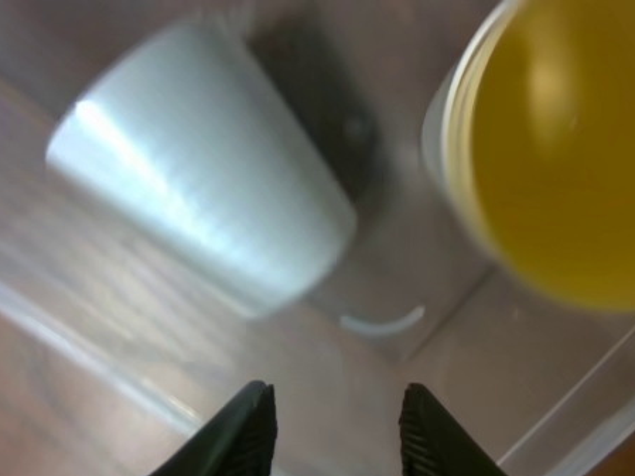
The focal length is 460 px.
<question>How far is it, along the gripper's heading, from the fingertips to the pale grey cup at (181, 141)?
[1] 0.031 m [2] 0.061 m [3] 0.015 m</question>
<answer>2</answer>
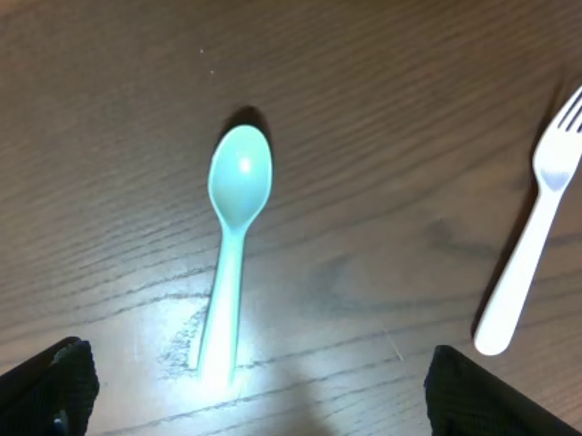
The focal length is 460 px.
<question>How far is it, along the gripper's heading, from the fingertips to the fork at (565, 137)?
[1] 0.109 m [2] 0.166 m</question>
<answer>2</answer>
